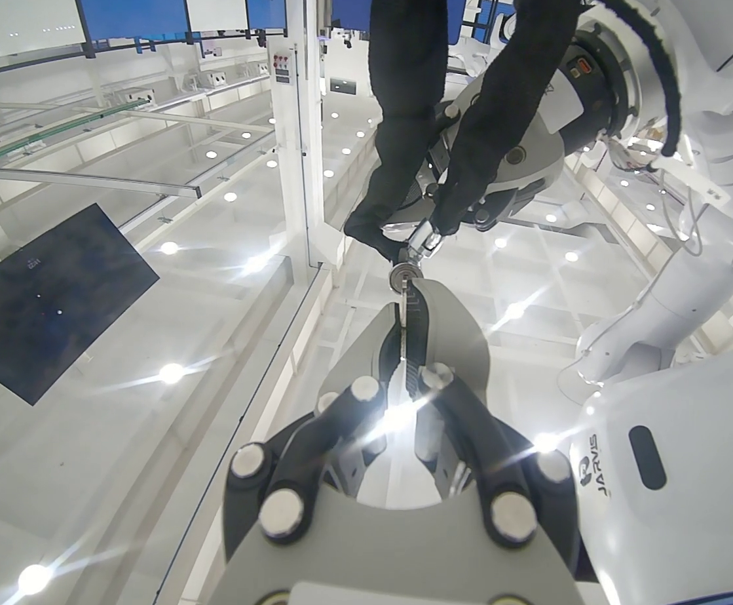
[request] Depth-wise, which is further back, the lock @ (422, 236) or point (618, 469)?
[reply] Point (618, 469).
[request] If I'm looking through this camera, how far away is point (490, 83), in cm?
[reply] 13.6 centimeters.
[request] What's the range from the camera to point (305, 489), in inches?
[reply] 2.7 inches.
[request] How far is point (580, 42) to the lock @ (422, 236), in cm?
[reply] 16.6 centimeters.
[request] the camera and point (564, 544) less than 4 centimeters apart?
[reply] No.
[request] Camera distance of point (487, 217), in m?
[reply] 0.198 meters.
